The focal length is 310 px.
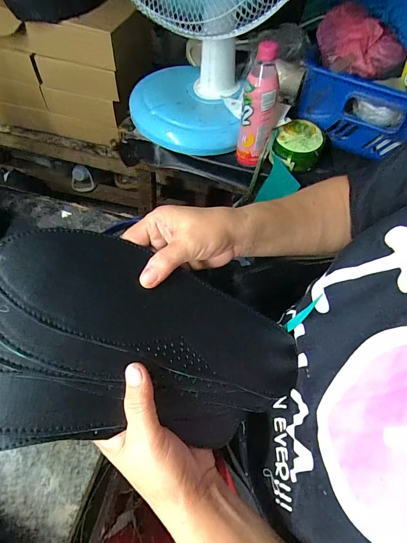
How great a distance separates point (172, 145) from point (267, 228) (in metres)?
0.410

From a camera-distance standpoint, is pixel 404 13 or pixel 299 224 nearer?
pixel 299 224

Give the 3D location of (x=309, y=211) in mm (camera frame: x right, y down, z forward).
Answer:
(117, -67, 349)

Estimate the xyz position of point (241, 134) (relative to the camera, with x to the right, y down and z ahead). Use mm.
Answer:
(73, -261, 595)

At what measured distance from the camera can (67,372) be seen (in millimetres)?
221

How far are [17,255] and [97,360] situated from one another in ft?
0.346

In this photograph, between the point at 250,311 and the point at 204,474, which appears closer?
the point at 204,474

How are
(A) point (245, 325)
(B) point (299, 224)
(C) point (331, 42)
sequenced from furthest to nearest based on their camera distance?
(C) point (331, 42), (B) point (299, 224), (A) point (245, 325)

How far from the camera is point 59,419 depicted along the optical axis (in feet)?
0.691

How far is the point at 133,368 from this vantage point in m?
0.228

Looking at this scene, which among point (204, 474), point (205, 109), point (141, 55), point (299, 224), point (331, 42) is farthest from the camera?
point (141, 55)

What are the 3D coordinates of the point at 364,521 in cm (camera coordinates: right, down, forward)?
(8.9, 13.8, 17.4)

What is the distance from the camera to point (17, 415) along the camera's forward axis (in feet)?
0.668

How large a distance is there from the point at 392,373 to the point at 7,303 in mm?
265

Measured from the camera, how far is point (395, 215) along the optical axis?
22.4 cm

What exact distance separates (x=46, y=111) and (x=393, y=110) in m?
0.858

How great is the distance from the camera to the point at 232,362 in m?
0.273

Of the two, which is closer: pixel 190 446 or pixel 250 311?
pixel 190 446

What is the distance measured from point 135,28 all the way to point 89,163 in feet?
1.460

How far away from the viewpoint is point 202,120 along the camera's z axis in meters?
0.648

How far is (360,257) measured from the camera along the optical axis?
0.242 metres

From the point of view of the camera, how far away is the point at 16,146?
105.4 centimetres

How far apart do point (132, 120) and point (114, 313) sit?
575 mm
